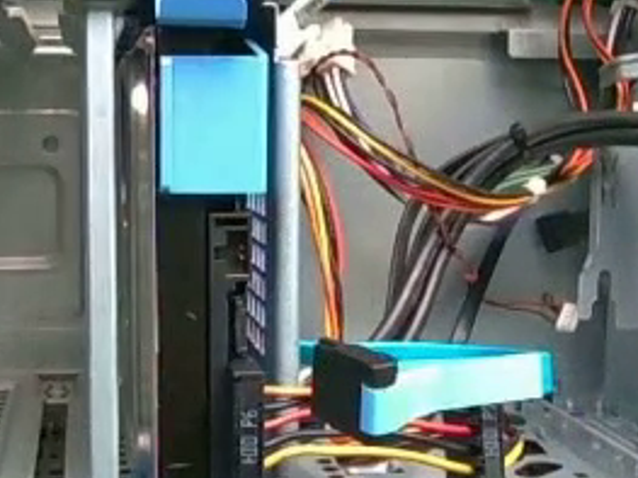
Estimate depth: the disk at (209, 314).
19.1 cm.

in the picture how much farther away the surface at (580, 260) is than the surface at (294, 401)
18.7 cm.

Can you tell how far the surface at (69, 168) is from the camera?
32.9 cm.

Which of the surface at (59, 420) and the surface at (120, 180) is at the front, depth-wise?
The surface at (120, 180).

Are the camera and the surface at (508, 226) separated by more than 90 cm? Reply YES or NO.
NO.

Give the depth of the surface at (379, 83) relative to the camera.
34.8 cm.

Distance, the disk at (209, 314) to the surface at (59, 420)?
12.1 cm.

